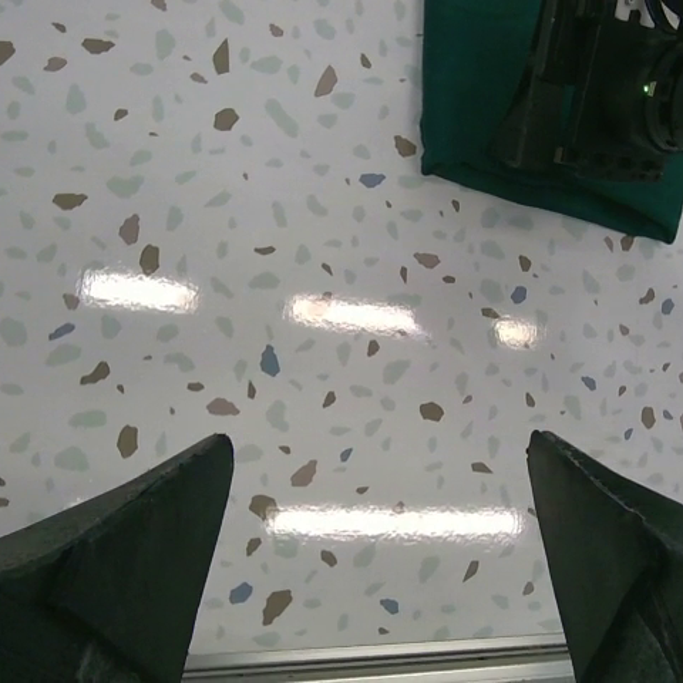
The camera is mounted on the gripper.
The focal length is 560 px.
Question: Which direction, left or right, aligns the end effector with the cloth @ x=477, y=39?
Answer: Right.

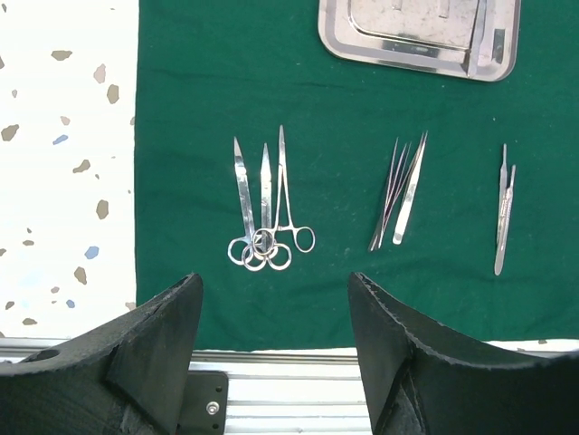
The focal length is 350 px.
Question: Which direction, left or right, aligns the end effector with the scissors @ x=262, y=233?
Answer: Left.

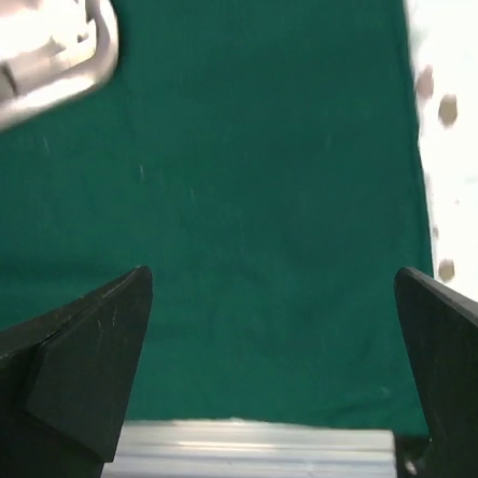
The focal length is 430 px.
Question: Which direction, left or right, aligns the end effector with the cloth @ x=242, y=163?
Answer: Left.

